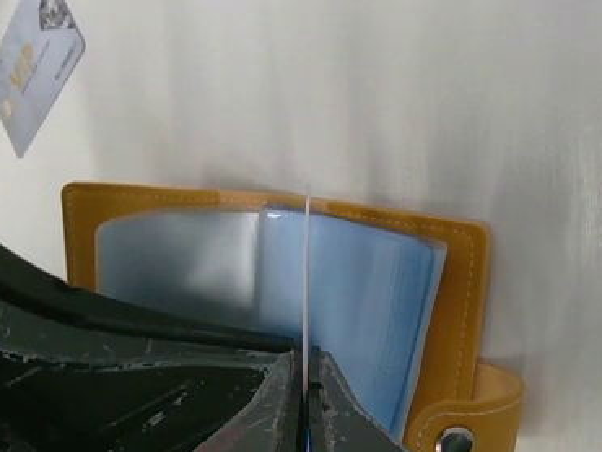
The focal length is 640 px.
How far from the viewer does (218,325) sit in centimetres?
20.8

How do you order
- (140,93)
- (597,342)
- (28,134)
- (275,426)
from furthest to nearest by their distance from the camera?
(28,134) → (140,93) → (597,342) → (275,426)

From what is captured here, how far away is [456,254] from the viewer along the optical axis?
18.2 cm

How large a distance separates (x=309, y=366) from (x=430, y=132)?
89 millimetres

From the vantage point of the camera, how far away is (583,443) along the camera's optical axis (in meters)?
0.17

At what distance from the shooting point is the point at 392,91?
0.640ft

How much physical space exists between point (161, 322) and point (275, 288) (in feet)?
0.13

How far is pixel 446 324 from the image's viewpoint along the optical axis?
18.6cm

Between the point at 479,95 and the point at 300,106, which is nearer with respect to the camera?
the point at 479,95

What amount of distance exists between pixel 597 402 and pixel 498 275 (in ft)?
0.14

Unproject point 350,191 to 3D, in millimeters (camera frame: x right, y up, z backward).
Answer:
(16, 11, -208)

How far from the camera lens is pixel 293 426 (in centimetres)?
9.6

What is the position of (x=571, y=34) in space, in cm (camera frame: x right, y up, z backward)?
(6.8, 4.8, -16.0)

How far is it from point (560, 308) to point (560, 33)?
7.1cm

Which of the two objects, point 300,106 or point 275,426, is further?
point 300,106

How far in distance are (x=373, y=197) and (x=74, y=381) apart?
10.4cm

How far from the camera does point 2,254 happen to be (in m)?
0.19

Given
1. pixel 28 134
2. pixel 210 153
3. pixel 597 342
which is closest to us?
pixel 597 342

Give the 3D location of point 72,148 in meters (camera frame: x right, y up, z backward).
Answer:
(-0.109, 0.036, -0.312)

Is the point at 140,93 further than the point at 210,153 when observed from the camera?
Yes

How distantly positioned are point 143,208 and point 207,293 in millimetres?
37

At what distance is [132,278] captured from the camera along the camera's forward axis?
0.21 metres

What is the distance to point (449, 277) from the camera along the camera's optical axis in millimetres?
184
